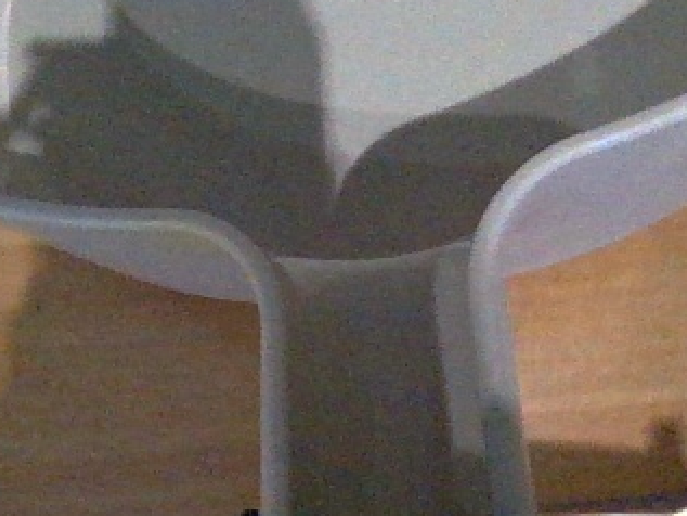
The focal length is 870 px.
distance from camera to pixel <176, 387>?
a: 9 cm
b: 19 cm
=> b
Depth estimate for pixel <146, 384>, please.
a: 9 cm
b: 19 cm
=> b
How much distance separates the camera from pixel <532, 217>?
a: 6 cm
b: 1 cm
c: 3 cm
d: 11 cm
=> d
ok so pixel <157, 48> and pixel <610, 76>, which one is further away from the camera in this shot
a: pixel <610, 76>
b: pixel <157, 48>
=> b
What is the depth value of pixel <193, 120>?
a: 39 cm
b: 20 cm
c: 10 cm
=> b
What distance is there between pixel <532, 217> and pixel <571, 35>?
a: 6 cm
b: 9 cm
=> b
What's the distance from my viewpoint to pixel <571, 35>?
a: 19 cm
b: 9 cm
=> a
